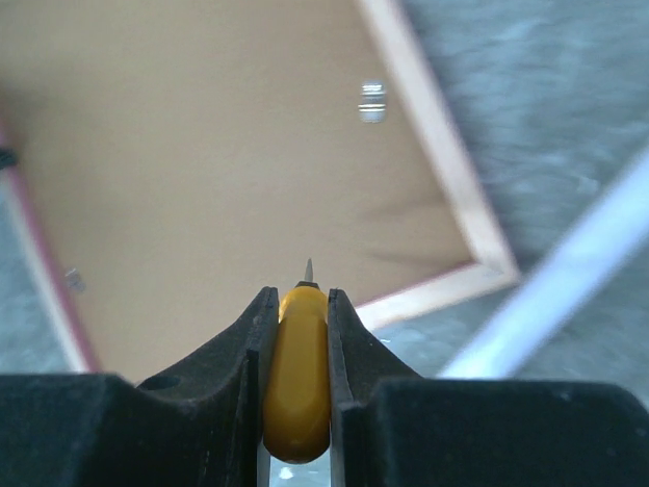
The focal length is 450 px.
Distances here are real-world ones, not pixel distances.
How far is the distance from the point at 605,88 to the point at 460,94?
0.219ft

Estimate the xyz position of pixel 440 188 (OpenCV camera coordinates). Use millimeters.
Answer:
(64, -30, 248)

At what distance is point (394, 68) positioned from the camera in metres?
0.247

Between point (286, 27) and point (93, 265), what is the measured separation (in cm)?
23.5

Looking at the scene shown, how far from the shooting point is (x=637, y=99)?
20.7 centimetres

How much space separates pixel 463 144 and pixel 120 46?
0.247m

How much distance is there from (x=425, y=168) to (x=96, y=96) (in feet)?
0.811

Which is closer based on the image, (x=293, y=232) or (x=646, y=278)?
(x=646, y=278)

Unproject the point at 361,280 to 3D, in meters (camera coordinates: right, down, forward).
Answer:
(0.022, 0.022, 0.273)

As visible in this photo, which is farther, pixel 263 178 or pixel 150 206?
pixel 150 206

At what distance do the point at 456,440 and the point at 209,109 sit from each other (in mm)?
296

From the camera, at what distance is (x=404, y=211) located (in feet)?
0.845

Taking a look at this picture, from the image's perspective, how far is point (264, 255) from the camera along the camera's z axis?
0.975ft

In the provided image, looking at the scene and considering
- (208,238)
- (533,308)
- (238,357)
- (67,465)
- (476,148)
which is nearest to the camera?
(67,465)

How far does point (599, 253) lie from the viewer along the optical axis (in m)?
0.201

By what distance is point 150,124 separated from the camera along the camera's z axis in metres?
0.314

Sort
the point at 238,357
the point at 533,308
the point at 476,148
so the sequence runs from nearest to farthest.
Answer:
the point at 238,357 → the point at 533,308 → the point at 476,148

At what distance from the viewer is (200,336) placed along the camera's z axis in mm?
329

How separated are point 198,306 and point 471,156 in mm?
211

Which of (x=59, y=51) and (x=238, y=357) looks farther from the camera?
(x=59, y=51)

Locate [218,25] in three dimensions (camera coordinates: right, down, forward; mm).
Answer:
(-67, -139, 285)

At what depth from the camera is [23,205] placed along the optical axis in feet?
1.214

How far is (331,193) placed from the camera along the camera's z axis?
0.895 feet
